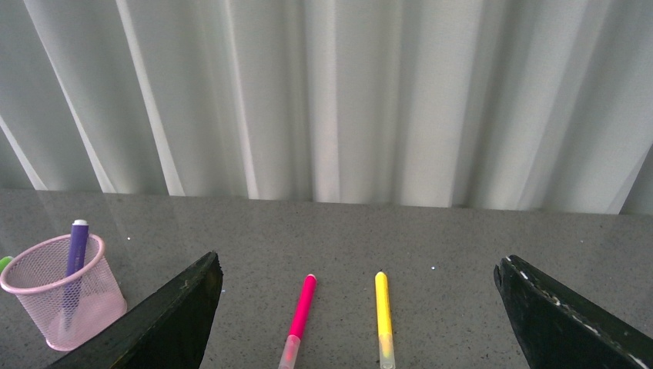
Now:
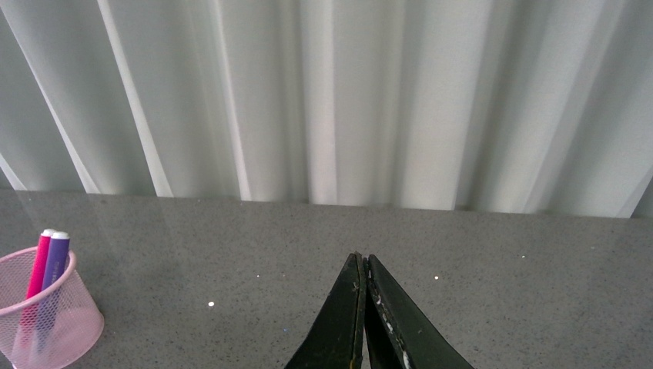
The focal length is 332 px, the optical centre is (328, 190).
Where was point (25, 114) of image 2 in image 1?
[49, 118]
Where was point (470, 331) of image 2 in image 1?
[464, 315]
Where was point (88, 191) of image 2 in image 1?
[104, 190]
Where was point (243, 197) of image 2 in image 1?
[251, 196]
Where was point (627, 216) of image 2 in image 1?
[616, 212]
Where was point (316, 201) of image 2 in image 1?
[319, 199]
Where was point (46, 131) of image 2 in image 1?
[67, 134]
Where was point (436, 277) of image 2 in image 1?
[433, 268]
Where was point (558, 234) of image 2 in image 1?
[549, 229]
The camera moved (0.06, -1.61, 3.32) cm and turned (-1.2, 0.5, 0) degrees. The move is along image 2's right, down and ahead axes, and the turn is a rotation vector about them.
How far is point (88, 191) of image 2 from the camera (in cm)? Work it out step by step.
In image 1: (104, 190)
Lens distortion: small
Corrected for the turn = (104, 190) rotated by (1.2, -0.5, 0) degrees = (100, 183)
Parallax in x = 100 - 88 = 12 px
Pixels from centre = 100 - 328 = -228 px
Depth = (focal length × move right - pixels from centre × move ahead) / parallax = (332 × 0.06 - (-228) × 3.32) / 12 = (19.92 - (-756.96)) / 12 = 776.88 / 12 = 64.7 cm
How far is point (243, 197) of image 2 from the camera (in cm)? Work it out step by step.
In image 1: (251, 196)
Lens distortion: small
Corrected for the turn = (251, 196) rotated by (1.2, -0.5, 0) degrees = (248, 189)
Parallax in y = 189 - 197 = -8 px, too small to triangulate
Estimated depth ≈ 63.0 cm
